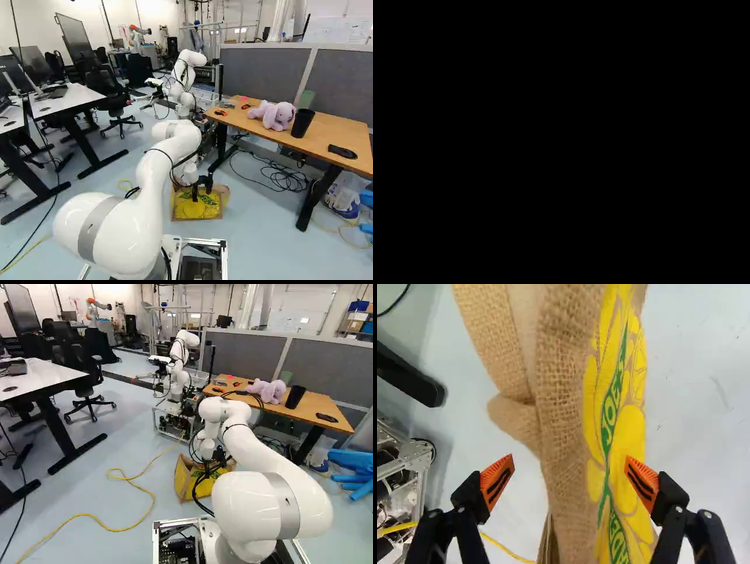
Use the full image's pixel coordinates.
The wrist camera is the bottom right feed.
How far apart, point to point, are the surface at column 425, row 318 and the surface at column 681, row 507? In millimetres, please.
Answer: ~591 millimetres
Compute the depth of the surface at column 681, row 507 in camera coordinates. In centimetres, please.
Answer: ~10.9 centimetres
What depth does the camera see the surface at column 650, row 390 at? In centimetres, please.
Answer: ~28.8 centimetres
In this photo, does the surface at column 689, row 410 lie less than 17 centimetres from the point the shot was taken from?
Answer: No
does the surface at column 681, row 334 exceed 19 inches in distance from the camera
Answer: No
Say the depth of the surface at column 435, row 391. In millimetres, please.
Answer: ~346 millimetres
